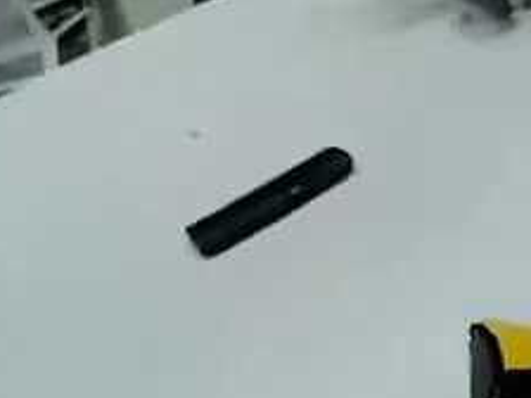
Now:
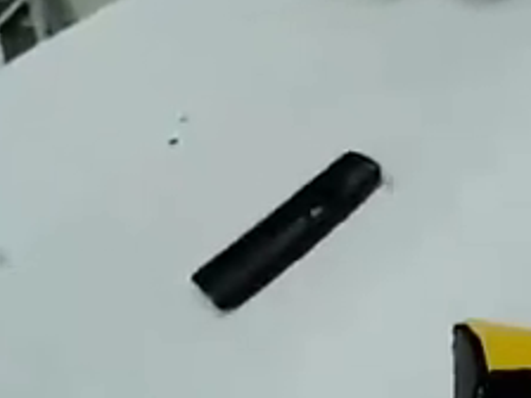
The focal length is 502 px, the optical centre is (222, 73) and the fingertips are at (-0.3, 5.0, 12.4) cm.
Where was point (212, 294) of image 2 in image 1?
[199, 243]
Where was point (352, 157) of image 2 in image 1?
[331, 151]
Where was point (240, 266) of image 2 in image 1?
[225, 226]
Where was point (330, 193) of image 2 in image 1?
[308, 177]
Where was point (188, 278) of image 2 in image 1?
[182, 231]
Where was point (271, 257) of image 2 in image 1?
[252, 220]
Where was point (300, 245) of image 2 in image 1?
[277, 213]
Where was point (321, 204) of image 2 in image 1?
[299, 185]
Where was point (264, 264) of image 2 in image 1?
[245, 225]
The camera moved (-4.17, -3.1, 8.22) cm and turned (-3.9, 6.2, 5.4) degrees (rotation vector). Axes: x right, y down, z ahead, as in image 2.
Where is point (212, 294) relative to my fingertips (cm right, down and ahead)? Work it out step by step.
Same point in image 1: (199, 243)
Lens distortion: too large to triangulate
Depth by eye ≈ 30.0 cm
Right of the camera ≈ -0.7 cm
Down from the camera ≈ 14.2 cm
Offset = (right, down, depth) - fingertips = (-0.7, 14.2, 30.0) - (-0.3, 5.0, 12.4) = (-0.4, 9.2, 17.6) cm
Between the fingers? no
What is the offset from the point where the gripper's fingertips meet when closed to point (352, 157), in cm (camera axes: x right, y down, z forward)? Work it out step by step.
Same point in image 1: (331, 151)
Lens distortion: small
With the camera's turn undone = (331, 151) rotated by (3.9, -6.2, -5.4) degrees = (280, 107)
Shift in x = 280 - 352 = -72 px
Pixels from centre = 280 - 222 = 58 px
Depth = (focal length · move right - pixels from centre · move ahead) / shift = (502 · (-4.17) - 58 · 8.22) / (-72) = (-2093.34 - 476.76) / (-72) = -2570.1 / (-72) = 35.7 cm
Right of the camera ≈ 9.5 cm
Down from the camera ≈ 6.2 cm
Offset = (right, down, depth) - fingertips = (9.5, 6.2, 35.7) - (-0.3, 5.0, 12.4) = (9.8, 1.2, 23.3) cm
Between the fingers? no
